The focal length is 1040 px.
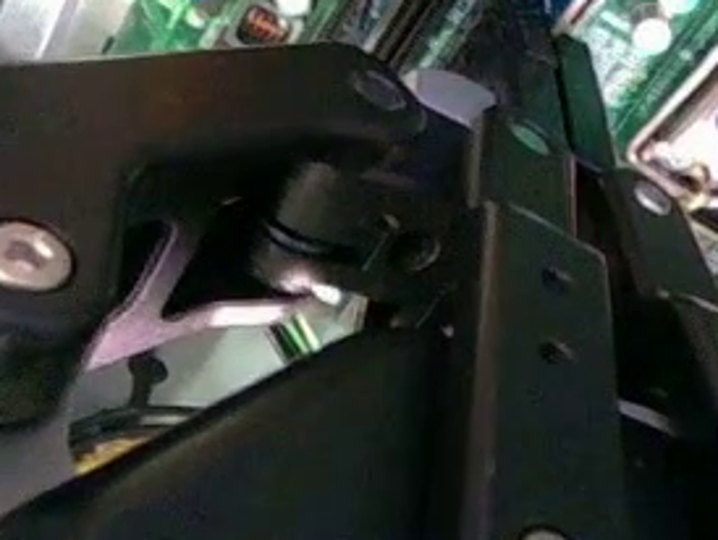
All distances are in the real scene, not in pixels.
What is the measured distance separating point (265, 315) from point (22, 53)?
4.44 inches

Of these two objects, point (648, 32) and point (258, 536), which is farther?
point (648, 32)

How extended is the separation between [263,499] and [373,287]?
0.05 metres

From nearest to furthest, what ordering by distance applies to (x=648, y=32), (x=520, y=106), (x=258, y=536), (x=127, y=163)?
(x=258, y=536) → (x=127, y=163) → (x=520, y=106) → (x=648, y=32)

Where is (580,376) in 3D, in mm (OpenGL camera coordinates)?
(18, -9, -86)

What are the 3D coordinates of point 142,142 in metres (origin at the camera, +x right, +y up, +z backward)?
(-0.019, 0.011, -0.094)

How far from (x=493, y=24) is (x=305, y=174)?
0.220 feet

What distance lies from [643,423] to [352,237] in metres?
0.04

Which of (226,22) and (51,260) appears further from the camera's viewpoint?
(226,22)

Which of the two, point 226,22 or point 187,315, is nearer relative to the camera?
point 187,315

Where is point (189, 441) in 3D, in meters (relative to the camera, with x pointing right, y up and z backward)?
(-0.012, -0.012, -0.075)

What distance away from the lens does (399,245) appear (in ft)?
0.39

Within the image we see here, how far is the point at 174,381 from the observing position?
267 mm

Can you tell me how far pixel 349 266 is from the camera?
11.5cm

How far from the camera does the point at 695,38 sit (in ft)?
0.57

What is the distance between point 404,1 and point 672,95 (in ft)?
0.17

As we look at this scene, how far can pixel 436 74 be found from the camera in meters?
0.14

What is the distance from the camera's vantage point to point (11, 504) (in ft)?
0.24

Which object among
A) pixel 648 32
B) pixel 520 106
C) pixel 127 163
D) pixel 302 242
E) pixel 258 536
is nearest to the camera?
pixel 258 536

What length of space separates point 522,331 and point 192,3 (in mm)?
119

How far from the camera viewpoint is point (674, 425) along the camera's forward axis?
0.315 ft

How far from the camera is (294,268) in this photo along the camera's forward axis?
0.373 feet

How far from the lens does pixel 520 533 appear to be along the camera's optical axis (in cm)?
6.9
